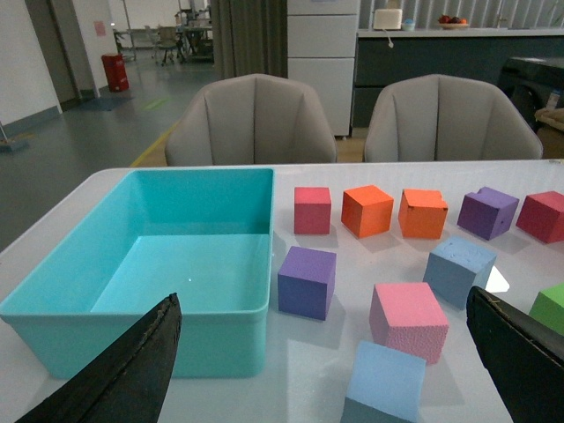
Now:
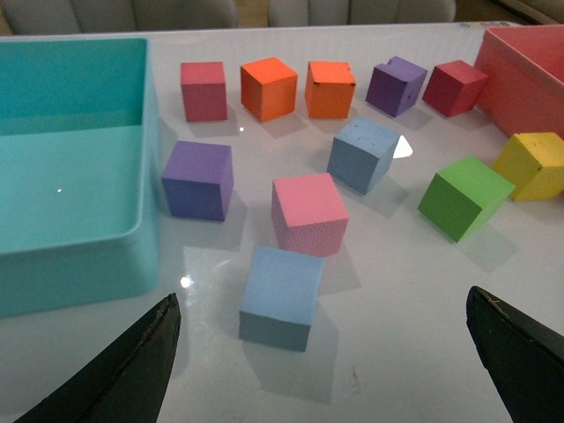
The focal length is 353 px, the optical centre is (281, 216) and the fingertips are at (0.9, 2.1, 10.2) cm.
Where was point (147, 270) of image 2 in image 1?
[260, 353]
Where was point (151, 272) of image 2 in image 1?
[261, 356]
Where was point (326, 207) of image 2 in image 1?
[426, 313]
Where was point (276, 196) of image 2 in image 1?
[377, 298]
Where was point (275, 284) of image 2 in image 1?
[380, 377]
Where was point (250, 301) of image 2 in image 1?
[355, 390]
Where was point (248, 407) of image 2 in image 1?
out of view
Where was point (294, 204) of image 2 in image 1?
[395, 307]
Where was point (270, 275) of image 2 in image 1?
[373, 368]
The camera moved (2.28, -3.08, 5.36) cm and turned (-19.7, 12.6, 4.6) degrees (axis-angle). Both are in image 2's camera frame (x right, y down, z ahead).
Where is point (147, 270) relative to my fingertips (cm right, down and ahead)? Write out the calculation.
Match in image 1: (260, 353)
Lens distortion: small
With the camera's turn undone = (260, 353) rotated by (19.7, -12.6, -4.6) degrees = (190, 232)
Shift in x = 190 - 147 = 43 px
Pixels from centre = 190 - 281 = -91 px
Depth = (focal length × move right - pixels from centre × move ahead) / shift = (353 × 2.28 - (-91) × 5.36) / 43 = (804.84 - (-487.76)) / 43 = 1292.6 / 43 = 30.1 cm
Right of the camera = (x - centre x) × depth / focal length = (147 - 281) × 30.1 / 353 = -11.4 cm
Down from the camera = (y - centre y) × depth / focal length = (270 - 216) × 30.1 / 353 = 4.6 cm
Offset = (right, down, depth) - fingertips = (-11.4, 4.6, 30.1) - (0.9, 2.1, 10.2) = (-12.3, 2.5, 19.9) cm
Between the fingers? no
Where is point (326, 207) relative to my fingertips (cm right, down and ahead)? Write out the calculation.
Match in image 1: (426, 313)
Lens distortion: small
With the camera's turn undone = (426, 313) rotated by (19.7, -12.6, -4.6) degrees = (340, 179)
Shift in y = 179 - 207 = -28 px
Pixels from centre = 179 - 216 = -37 px
Depth = (focal length × move down - pixels from centre × move ahead) / shift = (353 × (-3.08) - (-37) × 5.36) / (-28) = (-1087.24 - (-198.32)) / (-28) = -888.92 / (-28) = 31.7 cm
Right of the camera = (x - centre x) × depth / focal length = (326 - 281) × 31.7 / 353 = 4.0 cm
Down from the camera = (y - centre y) × depth / focal length = (207 - 216) × 31.7 / 353 = -0.8 cm
Offset = (right, down, depth) - fingertips = (4.0, -0.8, 31.7) - (0.9, 2.1, 10.2) = (3.1, -2.9, 21.5) cm
Between the fingers? no
